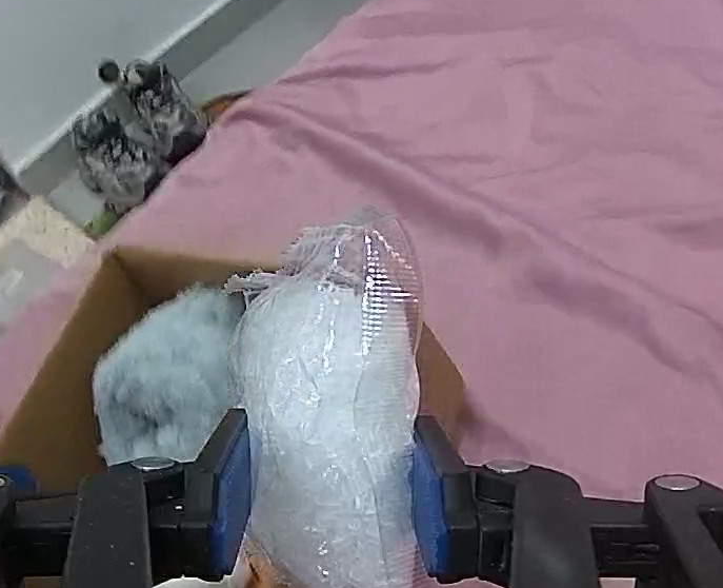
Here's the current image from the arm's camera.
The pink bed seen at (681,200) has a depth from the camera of 0.386 m.
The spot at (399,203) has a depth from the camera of 0.451 m.
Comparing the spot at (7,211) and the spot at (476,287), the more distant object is the spot at (7,211).
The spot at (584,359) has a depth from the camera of 0.348 m.
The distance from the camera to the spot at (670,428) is 0.312 m.
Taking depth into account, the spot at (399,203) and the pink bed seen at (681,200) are 0.160 m apart.
